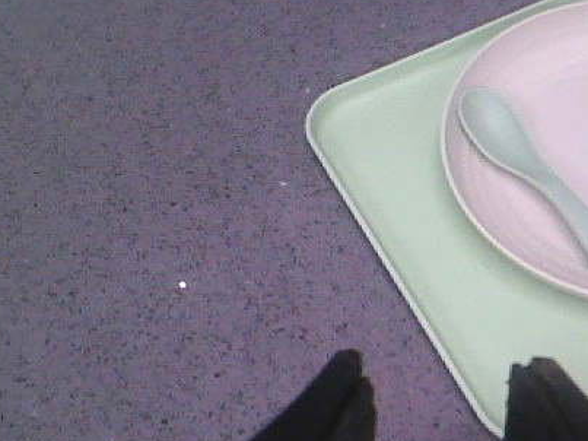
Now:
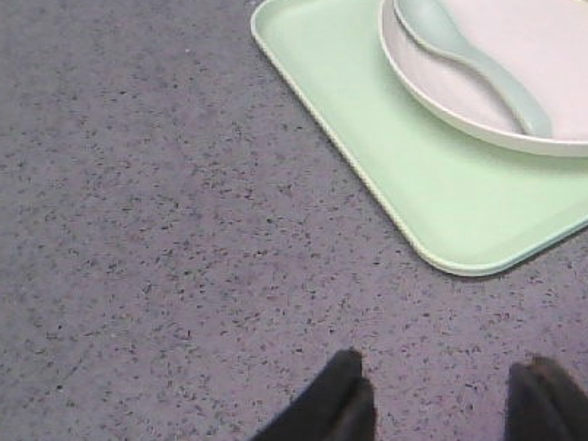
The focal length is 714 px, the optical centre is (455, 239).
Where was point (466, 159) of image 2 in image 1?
[531, 297]
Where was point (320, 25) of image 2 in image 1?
[376, 120]
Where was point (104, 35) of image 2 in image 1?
[154, 130]
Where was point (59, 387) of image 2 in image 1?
out of view
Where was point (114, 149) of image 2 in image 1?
[166, 275]
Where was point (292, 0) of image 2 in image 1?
[347, 91]
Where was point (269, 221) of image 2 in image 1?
hidden
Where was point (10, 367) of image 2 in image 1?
out of view
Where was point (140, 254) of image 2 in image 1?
[193, 408]
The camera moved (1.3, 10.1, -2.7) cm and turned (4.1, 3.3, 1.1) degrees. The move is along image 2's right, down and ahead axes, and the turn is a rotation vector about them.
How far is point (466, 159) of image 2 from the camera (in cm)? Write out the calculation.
Match in image 1: (531, 297)
Lens distortion: small
Without the rotation = (531, 297) rotated by (-4.1, -3.3, -1.1) degrees = (492, 347)
Parallax in y = 347 - 159 = 188 px
Pixels from centre = 347 - 239 = 108 px
Depth = (focal length · move down - pixels from centre · move ahead) / parallax = (714 · 10.1 - 108 · (-2.7)) / 188 = (7211.4 - (-291.6)) / 188 = 7503 / 188 = 39.9 cm
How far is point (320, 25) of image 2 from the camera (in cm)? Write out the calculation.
Match in image 1: (376, 120)
Lens distortion: small
Without the rotation = (376, 120) rotated by (-4.1, -3.3, -1.1) degrees = (333, 173)
Parallax in y = 173 - 25 = 148 px
Pixels from centre = 173 - 239 = -66 px
Depth = (focal length · move down - pixels from centre · move ahead) / parallax = (714 · 10.1 - (-66) · (-2.7)) / 148 = (7211.4 - 178.2) / 148 = 7033.2 / 148 = 47.5 cm
